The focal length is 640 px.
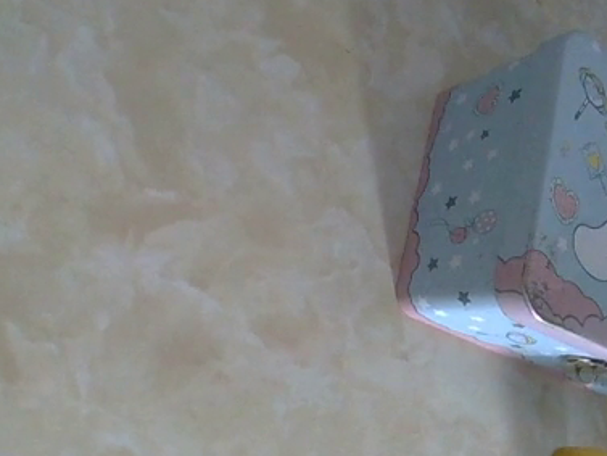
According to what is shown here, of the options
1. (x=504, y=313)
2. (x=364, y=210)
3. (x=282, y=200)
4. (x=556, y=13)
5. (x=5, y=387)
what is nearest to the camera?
(x=5, y=387)

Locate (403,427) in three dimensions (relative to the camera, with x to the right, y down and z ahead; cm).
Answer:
(4.6, 9.4, 30.3)

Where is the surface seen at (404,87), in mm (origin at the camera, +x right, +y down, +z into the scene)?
(51, -71, 333)

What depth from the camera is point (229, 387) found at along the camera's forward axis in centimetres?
25.7

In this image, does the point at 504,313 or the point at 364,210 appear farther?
the point at 364,210

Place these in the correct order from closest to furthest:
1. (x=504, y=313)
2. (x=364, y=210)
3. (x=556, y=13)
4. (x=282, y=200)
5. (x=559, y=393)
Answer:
(x=504, y=313) → (x=282, y=200) → (x=364, y=210) → (x=559, y=393) → (x=556, y=13)

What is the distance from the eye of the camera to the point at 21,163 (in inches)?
8.78

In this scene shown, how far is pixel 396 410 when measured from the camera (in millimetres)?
302

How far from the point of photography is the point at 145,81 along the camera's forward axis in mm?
255

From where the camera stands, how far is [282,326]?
27.5cm

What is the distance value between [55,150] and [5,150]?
1.8 cm

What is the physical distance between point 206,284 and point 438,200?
0.121 meters

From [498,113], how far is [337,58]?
0.078 m

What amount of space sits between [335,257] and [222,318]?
0.210ft

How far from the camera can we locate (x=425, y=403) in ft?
1.025

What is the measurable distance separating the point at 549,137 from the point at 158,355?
0.586 feet

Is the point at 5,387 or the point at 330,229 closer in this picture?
the point at 5,387

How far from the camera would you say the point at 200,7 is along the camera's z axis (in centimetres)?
27.4

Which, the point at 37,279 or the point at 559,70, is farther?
the point at 559,70

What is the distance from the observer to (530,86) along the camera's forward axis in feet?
0.947

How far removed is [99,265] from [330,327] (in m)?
0.109

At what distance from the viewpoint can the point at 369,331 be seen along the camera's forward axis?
0.983 ft

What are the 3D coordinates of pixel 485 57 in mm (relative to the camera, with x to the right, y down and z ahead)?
(100, -95, 369)
